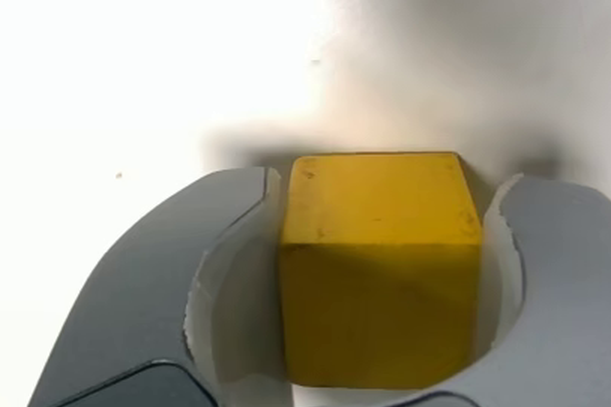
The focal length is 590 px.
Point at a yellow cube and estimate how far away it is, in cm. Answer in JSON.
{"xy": [382, 265], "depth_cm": 11.3}
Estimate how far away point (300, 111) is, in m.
0.15
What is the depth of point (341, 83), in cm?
14.1
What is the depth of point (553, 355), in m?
0.07
